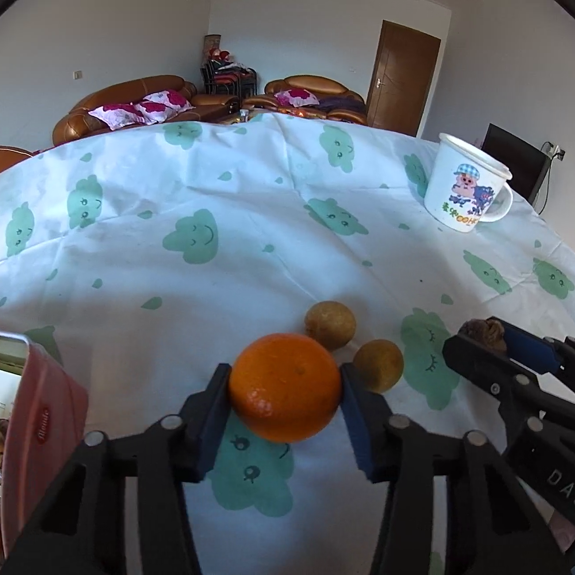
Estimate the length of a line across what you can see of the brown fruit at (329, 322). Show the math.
Actual span ≈ 2.7 cm
Edges: (309, 308), (351, 338)
Span in the image = √((351 − 309)² + (338 − 308)²) = 52 px
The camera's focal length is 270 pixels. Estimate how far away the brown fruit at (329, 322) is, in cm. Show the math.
Depth = focal length × actual span ÷ span in the image = 270 × 2.7 ÷ 52 = 14.0 cm
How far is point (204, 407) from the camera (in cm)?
8.5
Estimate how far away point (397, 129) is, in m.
3.25
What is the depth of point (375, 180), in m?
0.29
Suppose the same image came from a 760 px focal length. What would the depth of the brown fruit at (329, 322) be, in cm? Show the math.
Depth = focal length × actual span ÷ span in the image = 760 × 2.7 ÷ 52 = 39.5 cm
